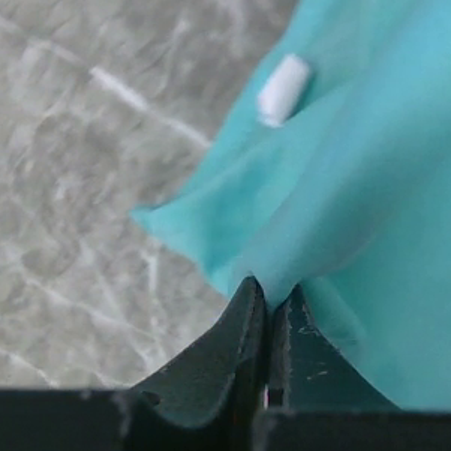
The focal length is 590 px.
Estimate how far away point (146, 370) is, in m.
0.25
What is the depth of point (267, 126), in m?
0.24
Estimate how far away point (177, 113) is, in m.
0.26
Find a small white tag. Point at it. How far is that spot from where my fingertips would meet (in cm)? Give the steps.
Where the fingertips would meet: at (277, 295), depth ≈ 14.9 cm
Small white tag: at (283, 90), depth ≈ 24.0 cm
Forward = object depth - fingertip depth = 24.0 - 14.9 = 9.1 cm
Right of the fingertips ≈ -0.1 cm
Down from the fingertips ≈ -7.3 cm
Straight-line distance = √(forward² + right² + down²) = √(9.1² + (-0.1)² + (-7.3)²) = 11.7 cm
